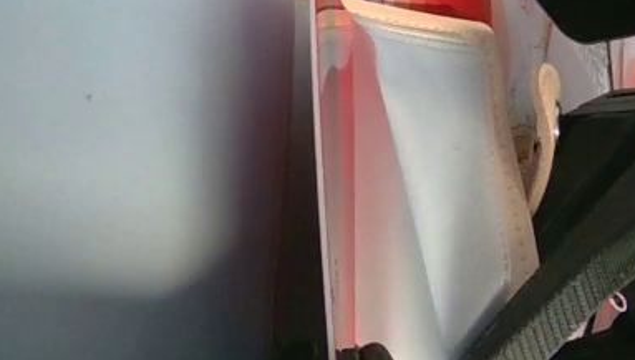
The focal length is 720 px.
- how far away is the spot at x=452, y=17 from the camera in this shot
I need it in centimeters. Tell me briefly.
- Depth: 16.0 centimetres.
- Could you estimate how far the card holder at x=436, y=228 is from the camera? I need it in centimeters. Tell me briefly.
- Depth: 14.2 centimetres.
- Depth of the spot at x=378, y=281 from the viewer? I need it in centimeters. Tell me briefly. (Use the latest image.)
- Close to 12.8 centimetres.
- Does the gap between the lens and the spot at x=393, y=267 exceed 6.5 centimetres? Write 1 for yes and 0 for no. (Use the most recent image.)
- 1
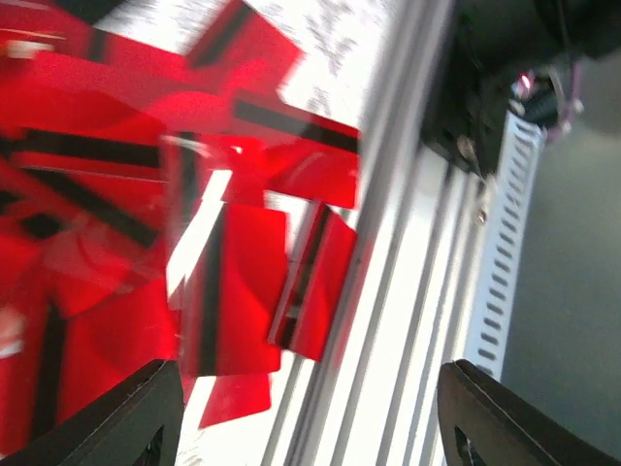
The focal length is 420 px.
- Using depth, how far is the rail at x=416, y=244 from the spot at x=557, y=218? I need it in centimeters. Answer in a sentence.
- My estimate is 15.7 centimetres.
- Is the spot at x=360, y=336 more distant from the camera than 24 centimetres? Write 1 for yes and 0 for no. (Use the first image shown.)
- 0
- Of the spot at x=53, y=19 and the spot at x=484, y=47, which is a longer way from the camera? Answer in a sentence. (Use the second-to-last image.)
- The spot at x=484, y=47 is farther.
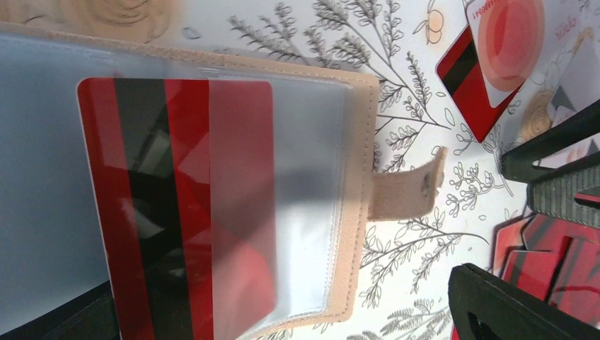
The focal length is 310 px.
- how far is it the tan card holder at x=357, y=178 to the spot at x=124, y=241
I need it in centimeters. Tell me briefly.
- Roughly 8.2 centimetres.
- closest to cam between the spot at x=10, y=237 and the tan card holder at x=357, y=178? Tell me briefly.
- Going with the spot at x=10, y=237.
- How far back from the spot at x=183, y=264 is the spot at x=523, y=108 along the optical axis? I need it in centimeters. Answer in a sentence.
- The gap is 8.7 centimetres.
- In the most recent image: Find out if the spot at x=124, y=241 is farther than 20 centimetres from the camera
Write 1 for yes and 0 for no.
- 0
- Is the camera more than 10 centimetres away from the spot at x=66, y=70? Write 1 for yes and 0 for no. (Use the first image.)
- 0
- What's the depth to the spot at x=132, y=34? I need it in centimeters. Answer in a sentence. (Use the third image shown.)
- The depth is 8.5 centimetres.
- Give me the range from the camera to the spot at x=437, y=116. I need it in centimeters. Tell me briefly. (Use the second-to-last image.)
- 28.5 centimetres or so.
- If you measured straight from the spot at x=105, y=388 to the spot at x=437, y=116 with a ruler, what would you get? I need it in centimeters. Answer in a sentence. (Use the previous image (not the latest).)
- They're about 25.1 centimetres apart.
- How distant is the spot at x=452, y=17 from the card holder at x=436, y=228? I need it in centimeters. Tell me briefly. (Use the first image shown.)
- About 5.0 centimetres.
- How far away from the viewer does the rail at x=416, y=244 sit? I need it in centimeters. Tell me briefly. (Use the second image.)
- Roughly 27.6 centimetres.
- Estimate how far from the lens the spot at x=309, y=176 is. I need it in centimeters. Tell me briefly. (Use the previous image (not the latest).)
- 24.5 centimetres.
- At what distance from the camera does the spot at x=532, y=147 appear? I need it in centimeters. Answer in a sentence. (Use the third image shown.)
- The depth is 16.5 centimetres.
